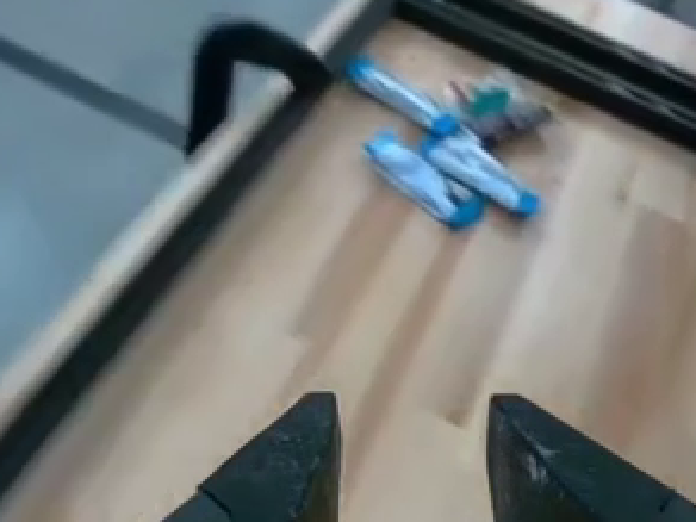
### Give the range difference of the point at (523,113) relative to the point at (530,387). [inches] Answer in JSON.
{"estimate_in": 5.6}

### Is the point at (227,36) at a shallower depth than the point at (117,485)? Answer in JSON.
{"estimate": false}

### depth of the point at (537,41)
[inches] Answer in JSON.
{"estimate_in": 26.3}

